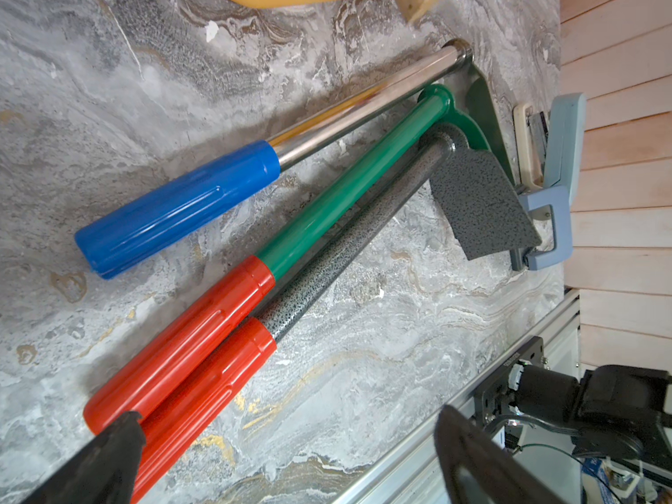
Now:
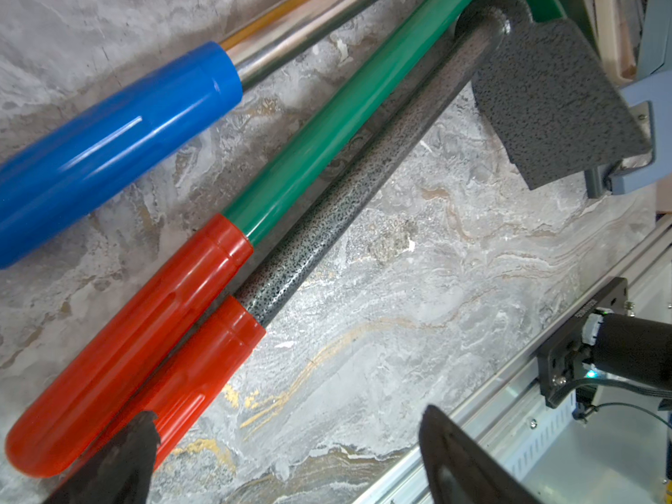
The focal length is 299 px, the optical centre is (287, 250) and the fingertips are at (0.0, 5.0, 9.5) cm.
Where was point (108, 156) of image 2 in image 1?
[195, 208]
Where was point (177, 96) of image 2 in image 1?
[240, 174]
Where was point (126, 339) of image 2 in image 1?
[183, 340]
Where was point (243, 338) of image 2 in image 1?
[260, 350]
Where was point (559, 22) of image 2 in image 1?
[485, 152]
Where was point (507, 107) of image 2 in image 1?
[453, 199]
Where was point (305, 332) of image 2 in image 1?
[299, 354]
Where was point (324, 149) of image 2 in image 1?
[327, 216]
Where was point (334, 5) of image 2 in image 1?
[343, 121]
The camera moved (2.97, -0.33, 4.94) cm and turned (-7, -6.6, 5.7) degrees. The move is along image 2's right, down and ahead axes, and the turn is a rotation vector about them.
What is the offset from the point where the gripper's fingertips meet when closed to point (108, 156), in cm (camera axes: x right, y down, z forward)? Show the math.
Match in image 1: (195, 208)
Lens distortion: small
Corrected for the turn = (195, 208) rotated by (7, 6.6, -5.7) degrees = (224, 179)
Disparity in x = 224 - 108 = 116 px
Pixels from centre = 224 - 287 = -63 px
Depth = (focal length * move right - pixels from centre * move ahead) / disparity = (299 * 2.97 - (-63) * 4.94) / 116 = (888.03 - (-311.22)) / 116 = 1199.25 / 116 = 10.3 cm
Right of the camera = (x - centre x) * depth / focal length = (108 - 287) * 10.3 / 299 = -6.2 cm
Down from the camera = (y - centre y) * depth / focal length = (156 - 250) * 10.3 / 299 = -3.2 cm
Offset = (right, down, depth) - fingertips = (-6.2, -3.2, 10.3) - (0.0, 5.0, 9.5) = (-6.2, -8.2, 0.8) cm
Would closing now pinch that exact spot? no
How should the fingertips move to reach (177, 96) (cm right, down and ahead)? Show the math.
Match in image 1: (240, 174)
Lens distortion: small
Corrected for the turn = (240, 174) rotated by (7, 6.6, -5.7) degrees = (264, 139)
Disparity in x = 264 - 177 = 87 px
Pixels from centre = 264 - 287 = -23 px
Depth = (focal length * move right - pixels from centre * move ahead) / disparity = (299 * 2.97 - (-23) * 4.94) / 87 = (888.03 - (-113.62)) / 87 = 1001.65 / 87 = 11.5 cm
Right of the camera: about -4.2 cm
Down from the camera: about -5.6 cm
Offset = (right, down, depth) - fingertips = (-4.2, -5.6, 11.5) - (0.0, 5.0, 9.5) = (-4.2, -10.6, 2.0) cm
Would closing now pinch that exact spot? no
